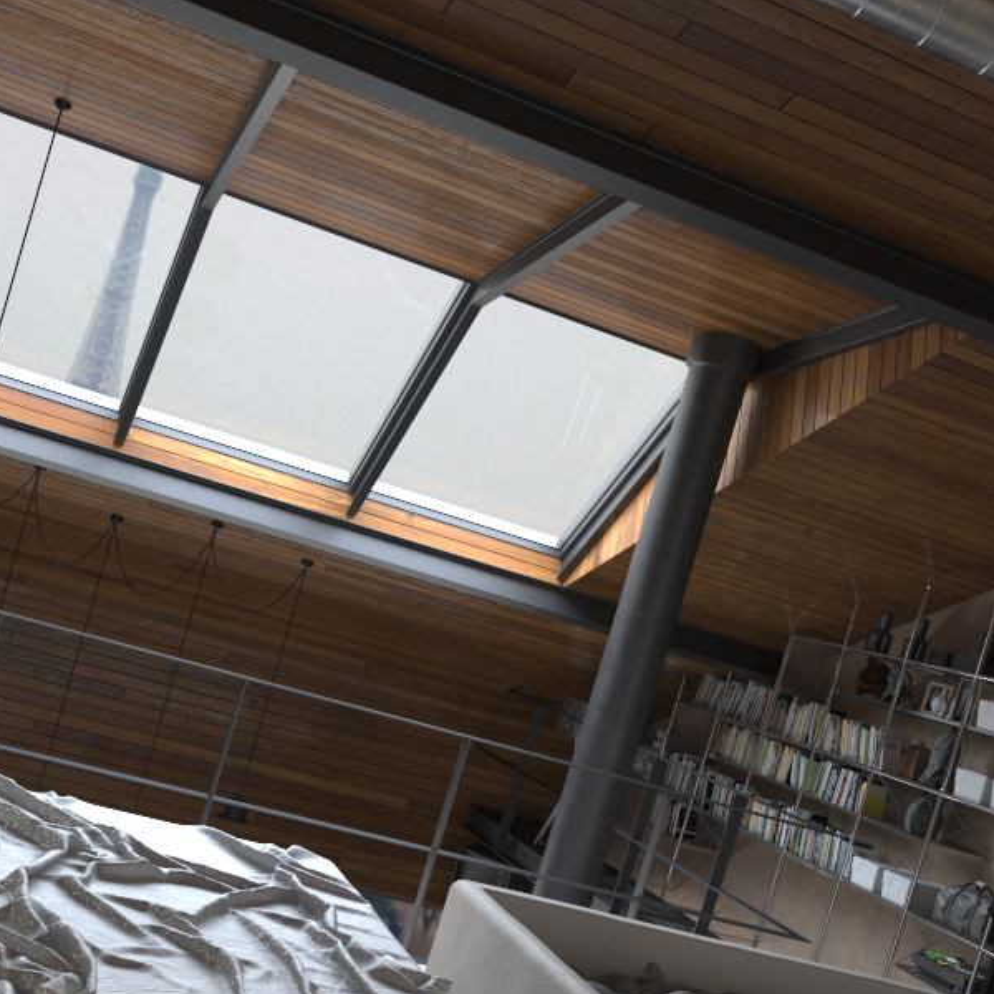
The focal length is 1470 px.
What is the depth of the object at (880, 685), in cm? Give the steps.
Opposite edges: (857, 674), (911, 688)
Actual size ~ 29.8 cm
Apparent size = sqrt((911 - 857)**2 + (688 - 674)**2) = 56 px
Depth = focal length * actual size / apparent size = 1470 * 29.8 / 56 = 782.2 cm
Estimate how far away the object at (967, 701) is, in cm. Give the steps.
Opposite edges: (968, 680), (961, 722)
Actual size ~ 20.8 cm
Apparent size = sqrt((968 - 961)**2 + (722 - 680)**2) = 43 px
Depth = focal length * actual size / apparent size = 1470 * 20.8 / 43 = 711.1 cm
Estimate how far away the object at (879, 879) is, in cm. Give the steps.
Opposite edges: (850, 872), (907, 890)
Actual size ~ 29.8 cm
Apparent size = sqrt((907 - 850)**2 + (890 - 872)**2) = 60 px
Depth = focal length * actual size / apparent size = 1470 * 29.8 / 60 = 730.1 cm
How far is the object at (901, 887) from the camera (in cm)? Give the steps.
Opposite edges: (881, 880), (935, 903)
Actual size ~ 28.2 cm
Apparent size = sqrt((935 - 881)**2 + (903 - 880)**2) = 59 px
Depth = focal length * actual size / apparent size = 1470 * 28.2 / 59 = 702.6 cm
